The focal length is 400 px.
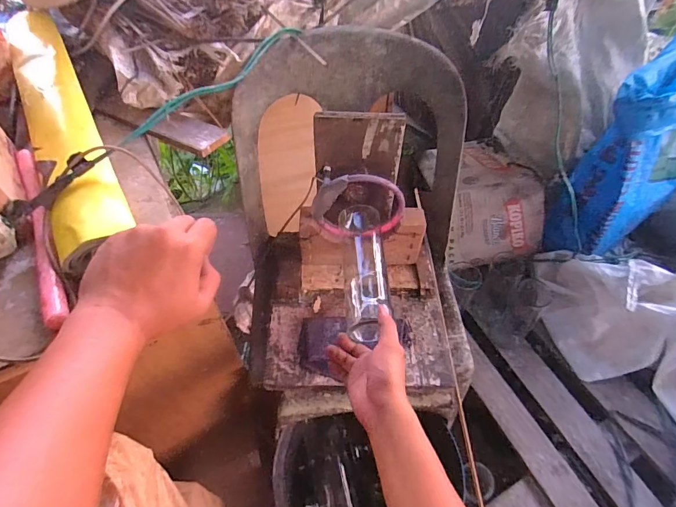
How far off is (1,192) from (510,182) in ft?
3.019

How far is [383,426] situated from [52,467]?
31.3cm

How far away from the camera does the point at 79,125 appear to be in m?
0.501

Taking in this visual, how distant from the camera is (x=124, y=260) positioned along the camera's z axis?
0.332 m

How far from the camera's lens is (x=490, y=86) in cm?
117.8

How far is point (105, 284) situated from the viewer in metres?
0.322

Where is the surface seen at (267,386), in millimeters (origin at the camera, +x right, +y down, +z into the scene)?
(-110, 206, 609)

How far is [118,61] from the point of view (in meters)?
0.567

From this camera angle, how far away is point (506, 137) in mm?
1200

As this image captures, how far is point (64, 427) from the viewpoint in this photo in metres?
0.218

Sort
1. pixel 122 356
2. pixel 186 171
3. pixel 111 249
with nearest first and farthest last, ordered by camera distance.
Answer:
pixel 122 356 < pixel 111 249 < pixel 186 171

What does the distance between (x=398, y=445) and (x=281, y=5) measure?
0.689 metres

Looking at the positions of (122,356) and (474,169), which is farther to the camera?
(474,169)

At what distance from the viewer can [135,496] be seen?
32.5 cm

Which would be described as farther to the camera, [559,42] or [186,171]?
[186,171]

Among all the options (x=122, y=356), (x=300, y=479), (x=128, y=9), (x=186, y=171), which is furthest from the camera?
(x=186, y=171)

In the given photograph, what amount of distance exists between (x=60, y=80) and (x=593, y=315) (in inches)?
43.70

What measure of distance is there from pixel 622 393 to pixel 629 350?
10.2 cm

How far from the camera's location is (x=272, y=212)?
1023 millimetres

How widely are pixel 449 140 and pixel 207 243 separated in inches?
18.32

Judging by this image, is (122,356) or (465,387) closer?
(122,356)

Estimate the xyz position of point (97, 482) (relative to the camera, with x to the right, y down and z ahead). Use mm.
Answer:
(-133, 127, 217)

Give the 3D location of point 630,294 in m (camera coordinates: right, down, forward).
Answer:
(0.634, 0.089, 0.865)
